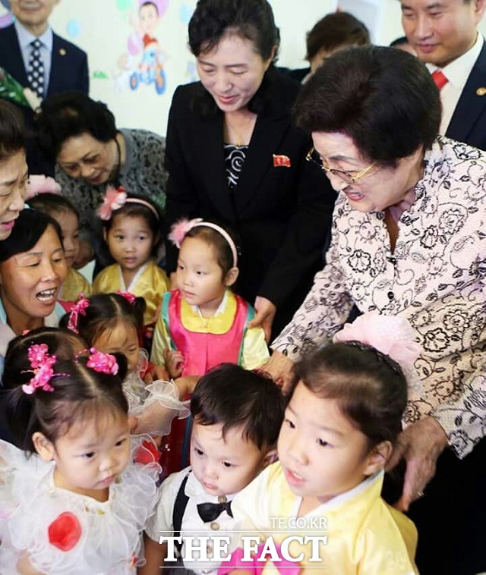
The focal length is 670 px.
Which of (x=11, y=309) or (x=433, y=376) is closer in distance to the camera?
(x=433, y=376)

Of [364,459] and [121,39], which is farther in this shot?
[121,39]

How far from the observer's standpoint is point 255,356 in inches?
88.5

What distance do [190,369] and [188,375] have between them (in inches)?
1.6

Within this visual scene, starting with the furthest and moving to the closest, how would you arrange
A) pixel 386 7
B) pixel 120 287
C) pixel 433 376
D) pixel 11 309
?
pixel 386 7, pixel 120 287, pixel 11 309, pixel 433 376

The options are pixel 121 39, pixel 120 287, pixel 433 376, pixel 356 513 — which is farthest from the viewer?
pixel 121 39

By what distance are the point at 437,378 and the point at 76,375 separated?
2.63ft

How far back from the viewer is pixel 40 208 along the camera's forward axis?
2.32m

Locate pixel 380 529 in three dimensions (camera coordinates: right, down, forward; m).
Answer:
(0.25, 0.44, 1.21)

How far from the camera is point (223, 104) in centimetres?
210

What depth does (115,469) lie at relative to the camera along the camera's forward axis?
147 centimetres

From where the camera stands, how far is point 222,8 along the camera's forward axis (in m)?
1.95

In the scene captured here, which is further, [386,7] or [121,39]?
[386,7]

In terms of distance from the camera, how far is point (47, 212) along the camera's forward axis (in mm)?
2314

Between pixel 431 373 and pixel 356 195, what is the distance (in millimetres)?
430

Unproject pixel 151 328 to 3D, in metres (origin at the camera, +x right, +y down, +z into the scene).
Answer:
(-0.34, 0.15, 2.47)

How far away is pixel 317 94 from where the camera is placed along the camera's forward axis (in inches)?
55.2

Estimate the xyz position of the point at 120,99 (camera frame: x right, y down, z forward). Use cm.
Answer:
(-68, -105, 375)

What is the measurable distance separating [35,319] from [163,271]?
2.56 ft

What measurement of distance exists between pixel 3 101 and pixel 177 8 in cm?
230

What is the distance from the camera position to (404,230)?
153cm

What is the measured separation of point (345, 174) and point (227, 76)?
2.38ft

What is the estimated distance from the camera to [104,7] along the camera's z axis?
352 cm
